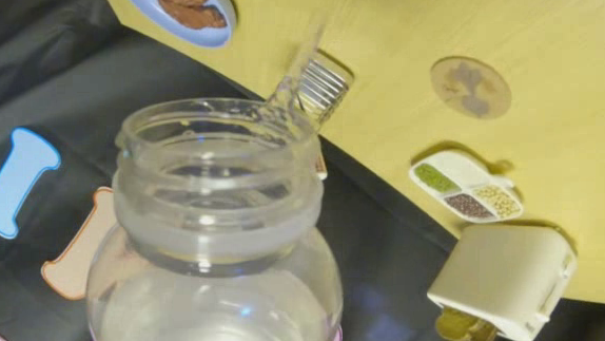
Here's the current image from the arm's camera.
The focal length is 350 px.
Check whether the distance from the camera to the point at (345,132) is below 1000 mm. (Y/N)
Y
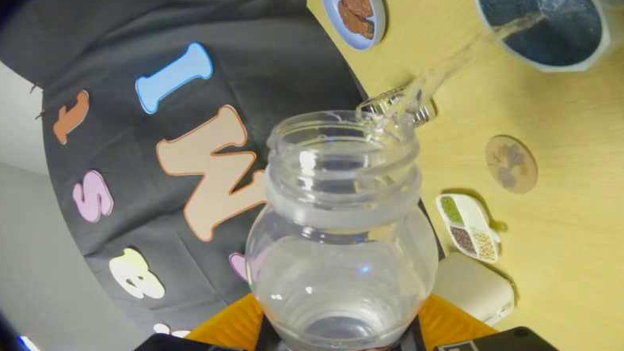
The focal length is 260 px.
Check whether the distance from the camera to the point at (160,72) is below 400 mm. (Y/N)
N
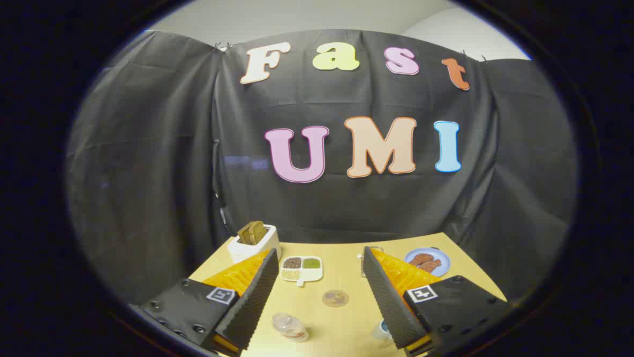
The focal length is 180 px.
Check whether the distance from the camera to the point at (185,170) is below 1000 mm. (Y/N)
Y
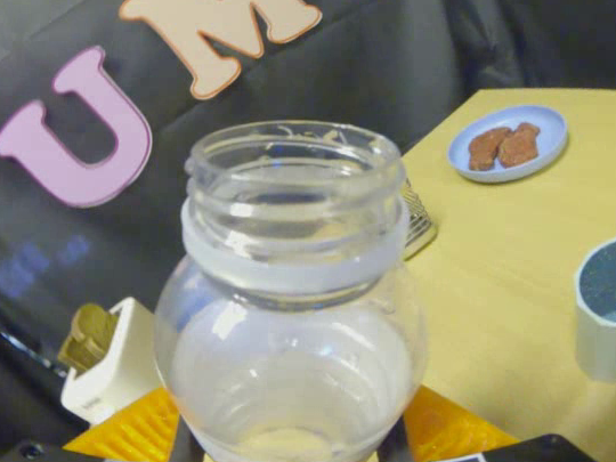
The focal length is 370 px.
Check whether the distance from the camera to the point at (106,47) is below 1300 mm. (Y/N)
Y
